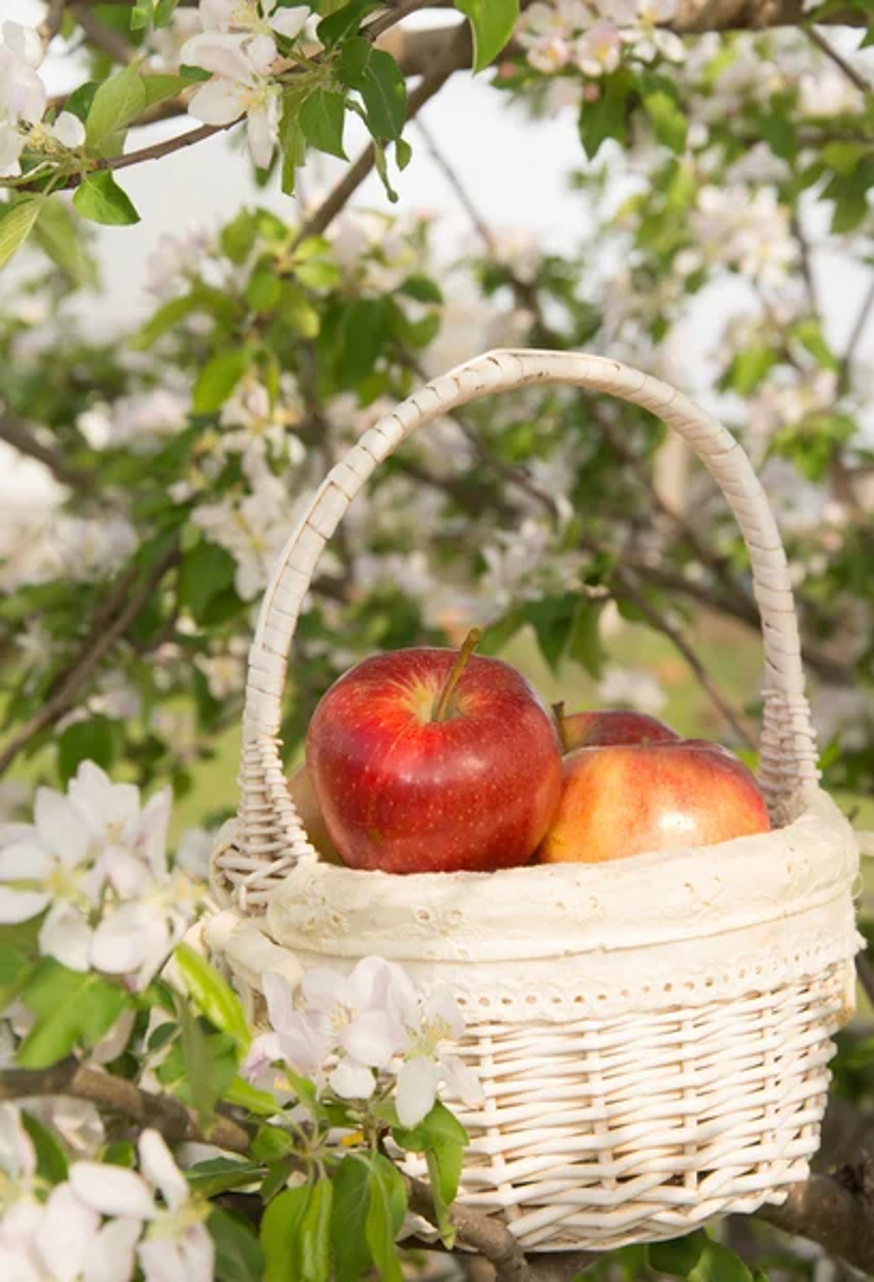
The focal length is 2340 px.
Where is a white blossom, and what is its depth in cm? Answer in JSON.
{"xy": [364, 1037], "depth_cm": 59.0}
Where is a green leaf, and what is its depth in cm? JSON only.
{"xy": [439, 1159], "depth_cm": 59.8}
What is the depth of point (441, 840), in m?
0.733
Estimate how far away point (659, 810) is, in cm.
75.2
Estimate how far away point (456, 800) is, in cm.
73.2
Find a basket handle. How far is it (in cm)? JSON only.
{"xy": [353, 471], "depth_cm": 72.0}
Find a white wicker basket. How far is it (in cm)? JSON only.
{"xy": [586, 960], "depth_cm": 68.0}
